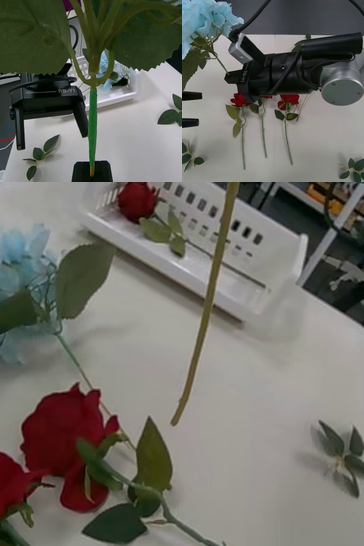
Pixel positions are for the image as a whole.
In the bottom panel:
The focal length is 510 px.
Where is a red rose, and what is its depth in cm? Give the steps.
Position in the image: (139, 195)
Endpoints: (122, 214), (150, 186)
Apparent size = √((150 − 122)² + (214 − 186)²) = 40 px
Physical size ≈ 7.0 cm
Depth = focal length × physical size ÷ apparent size = 510 × 7.0 ÷ 40 = 89.2 cm
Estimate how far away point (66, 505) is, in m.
0.419
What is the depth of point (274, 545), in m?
0.505
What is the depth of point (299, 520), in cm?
55.1
